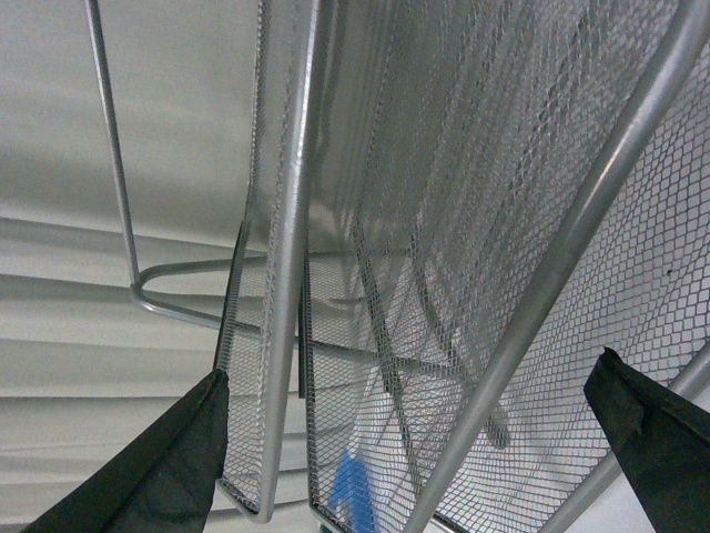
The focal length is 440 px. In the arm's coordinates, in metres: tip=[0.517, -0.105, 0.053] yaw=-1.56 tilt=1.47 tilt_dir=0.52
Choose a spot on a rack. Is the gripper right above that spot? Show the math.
Rack: at (286, 221)
Going straight down, the gripper lands at: (514, 380)
Offset right in the picture ≈ 0.003 m
Offset up in the picture ≈ 0.035 m
Picture right, in the arm's axes = (cos(yaw), sin(yaw)) = (cos(-1.56), sin(-1.56)) = (0.011, -1.000)
Picture up, in the arm's axes = (-sin(yaw), cos(yaw)) = (1.000, 0.011)
Move = offset right · picture right + offset up · picture up = 0.003 · (0.011, -1.000) + 0.035 · (1.000, 0.011) = (0.035, -0.003) m
New position = tip + move = (0.517, -0.105) + (0.035, -0.003) = (0.552, -0.108) m
Distance to move = √(0.035² + (-0.003)²) = 0.035 m
Lined up (within 0.02 m)? 0.035 ≥ 0.02, so no
